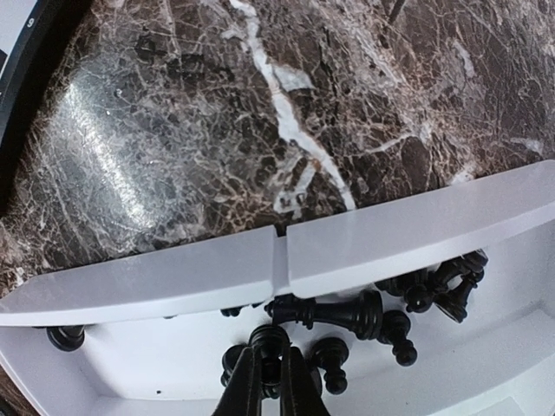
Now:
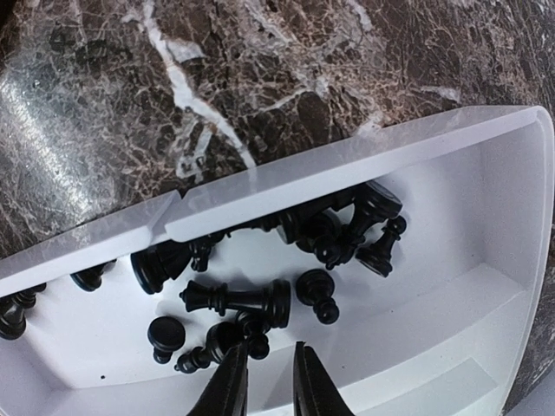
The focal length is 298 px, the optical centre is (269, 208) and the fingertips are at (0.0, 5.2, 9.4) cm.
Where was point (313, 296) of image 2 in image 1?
[392, 338]
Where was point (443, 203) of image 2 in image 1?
[516, 252]
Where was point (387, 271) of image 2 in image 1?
[462, 317]
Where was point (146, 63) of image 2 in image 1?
[250, 87]
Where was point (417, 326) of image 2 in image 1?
[476, 367]
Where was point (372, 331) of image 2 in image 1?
[435, 370]
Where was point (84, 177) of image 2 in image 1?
[170, 199]
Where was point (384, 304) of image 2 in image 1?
[448, 343]
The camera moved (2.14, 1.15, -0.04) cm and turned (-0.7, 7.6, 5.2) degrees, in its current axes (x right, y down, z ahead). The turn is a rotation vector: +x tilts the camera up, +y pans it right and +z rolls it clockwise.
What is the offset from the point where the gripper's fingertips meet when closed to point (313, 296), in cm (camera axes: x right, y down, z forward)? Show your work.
Same point in image 1: (392, 338)
Lens distortion: too large to triangulate
Depth ≈ 10.9 cm
Right of the camera = (x − centre x) × depth ÷ focal length = (313 − 269) × 10.9 ÷ 298 = 1.6 cm
Down from the camera = (y − centre y) × depth ÷ focal length = (296 − 208) × 10.9 ÷ 298 = 3.2 cm
Offset = (right, down, depth) − fingertips = (1.6, 3.2, 10.9) − (0.0, 5.2, 9.4) = (1.6, -2.0, 1.5) cm
Between the fingers? no
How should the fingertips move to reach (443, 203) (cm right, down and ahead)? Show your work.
Same point in image 1: (516, 252)
Lens distortion: too large to triangulate
Depth ≈ 11.6 cm
Right of the camera ≈ 7.7 cm
Down from the camera ≈ -0.2 cm
Offset = (right, down, depth) − fingertips = (7.7, -0.2, 11.6) − (0.0, 5.2, 9.4) = (7.7, -5.4, 2.2) cm
Between the fingers? no
